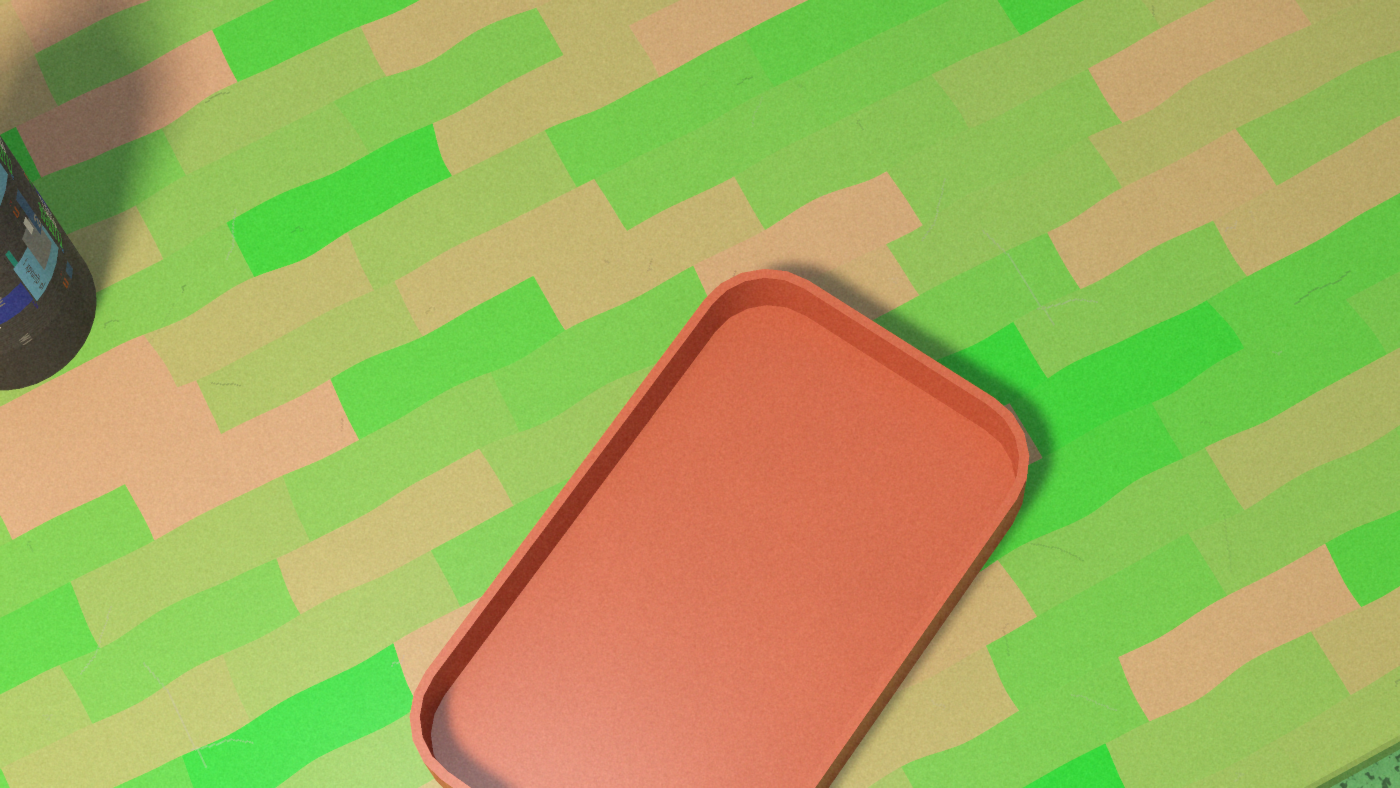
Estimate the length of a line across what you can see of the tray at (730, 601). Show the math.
Real size ≈ 15.8 cm
Opposite edges: (569, 480), (880, 713)
Size in the image = √((880 − 569)² + (713 − 480)²) = 389 px
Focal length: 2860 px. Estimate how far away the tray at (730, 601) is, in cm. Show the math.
Depth = focal length × real size / size in the image = 2860 × 15.8 / 389 = 116.2 cm
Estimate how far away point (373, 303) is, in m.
1.24
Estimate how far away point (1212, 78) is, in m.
1.25
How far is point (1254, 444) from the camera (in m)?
1.20
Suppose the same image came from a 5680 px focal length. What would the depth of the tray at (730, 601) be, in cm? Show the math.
Depth = focal length × real size / size in the image = 5680 × 15.8 / 389 = 230.7 cm
